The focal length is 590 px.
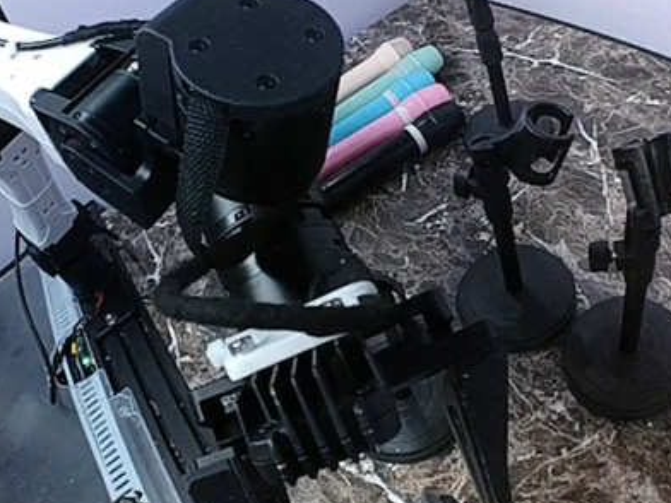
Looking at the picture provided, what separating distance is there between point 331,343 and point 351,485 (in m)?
0.362

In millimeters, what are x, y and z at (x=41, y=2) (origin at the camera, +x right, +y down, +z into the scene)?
(-411, -353, 705)

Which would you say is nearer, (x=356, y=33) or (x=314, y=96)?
(x=314, y=96)

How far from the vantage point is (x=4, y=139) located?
430 mm

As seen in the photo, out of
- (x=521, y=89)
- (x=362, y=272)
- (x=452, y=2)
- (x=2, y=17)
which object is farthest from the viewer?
(x=452, y=2)

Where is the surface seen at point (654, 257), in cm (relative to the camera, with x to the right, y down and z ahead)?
(20.4, 0.5, 33.7)

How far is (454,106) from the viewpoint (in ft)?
2.250

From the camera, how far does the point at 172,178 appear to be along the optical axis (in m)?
0.256

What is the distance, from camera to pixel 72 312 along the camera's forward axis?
0.723 meters

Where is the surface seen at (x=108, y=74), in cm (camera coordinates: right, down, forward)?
(-11.0, -8.7, 26.3)

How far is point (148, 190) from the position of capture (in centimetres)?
25.0

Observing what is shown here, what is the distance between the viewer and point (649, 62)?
2.193 ft

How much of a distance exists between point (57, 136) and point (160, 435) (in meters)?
0.376

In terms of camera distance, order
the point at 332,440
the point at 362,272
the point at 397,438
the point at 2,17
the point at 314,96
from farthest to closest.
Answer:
the point at 397,438
the point at 2,17
the point at 362,272
the point at 314,96
the point at 332,440

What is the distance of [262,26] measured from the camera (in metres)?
0.189

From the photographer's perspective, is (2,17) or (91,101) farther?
(2,17)

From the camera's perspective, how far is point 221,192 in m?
0.213

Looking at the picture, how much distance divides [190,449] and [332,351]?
0.443 metres

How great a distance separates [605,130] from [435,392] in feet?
1.224

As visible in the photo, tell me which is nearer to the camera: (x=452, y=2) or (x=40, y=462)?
(x=40, y=462)

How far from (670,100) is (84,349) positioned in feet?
2.537

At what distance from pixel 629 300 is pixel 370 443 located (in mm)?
318

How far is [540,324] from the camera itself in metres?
0.484
